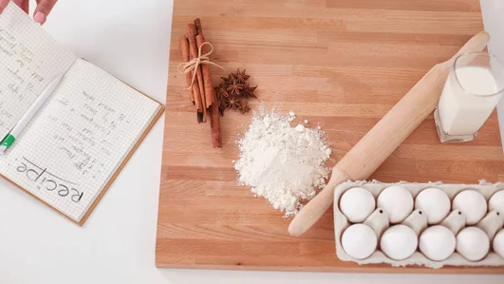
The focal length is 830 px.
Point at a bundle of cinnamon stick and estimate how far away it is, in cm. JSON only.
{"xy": [200, 81], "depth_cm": 117.0}
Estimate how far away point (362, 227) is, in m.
1.02
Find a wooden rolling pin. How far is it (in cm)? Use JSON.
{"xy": [383, 136], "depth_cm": 111.1}
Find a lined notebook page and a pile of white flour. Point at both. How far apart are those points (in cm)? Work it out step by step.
Lined notebook page: at (78, 140), depth ≈ 118.1 cm
Pile of white flour: at (282, 160), depth ≈ 111.3 cm
Offset across the image ≈ 28.7 cm
Depth offset = 118.1 - 111.3 = 6.8 cm
Distance = √(offset across the image² + depth offset²) = √(28.7² + 6.8²) = 29.5 cm
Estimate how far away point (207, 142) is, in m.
1.16
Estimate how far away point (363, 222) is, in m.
1.04
